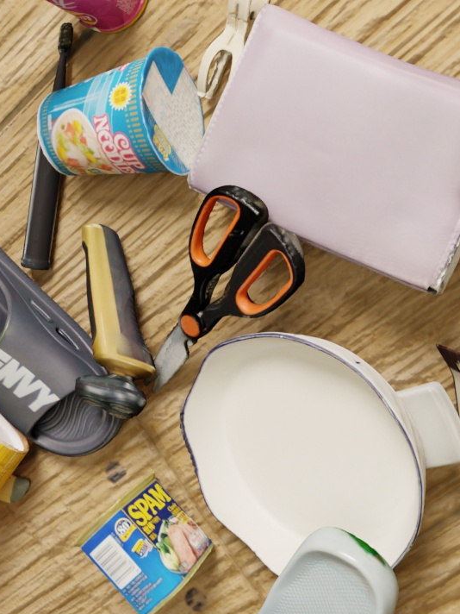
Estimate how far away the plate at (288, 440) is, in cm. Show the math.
Edges: (191, 457), (422, 457)
Actual span across the view ≈ 17.4 cm
Span in pixels = 422 - 191 = 231 px
Focal length ≈ 790 px
Distance from the camera = focal length × actual span / span in pixels = 790 × 17.4 / 231 = 59.5 cm
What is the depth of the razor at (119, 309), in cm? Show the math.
Edges: (114, 230), (109, 414)
Actual span across the view ≈ 15.3 cm
Span in pixels = √((114 - 109)² + (414 - 230)²) = 184 px
Distance from the camera = focal length × actual span / span in pixels = 790 × 15.3 / 184 = 65.7 cm
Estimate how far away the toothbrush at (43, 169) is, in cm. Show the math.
Edges: (70, 23), (35, 270)
Actual span across the view ≈ 21.7 cm
Span in pixels = √((70 - 35)² + (270 - 23)²) = 249 px
Distance from the camera = focal length × actual span / span in pixels = 790 × 21.7 / 249 = 68.8 cm
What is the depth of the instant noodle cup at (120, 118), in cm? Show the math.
Edges: (37, 111), (203, 111)
Actual span across the view ≈ 13.3 cm
Span in pixels = 203 - 37 = 166 px
Distance from the camera = focal length × actual span / span in pixels = 790 × 13.3 / 166 = 63.3 cm
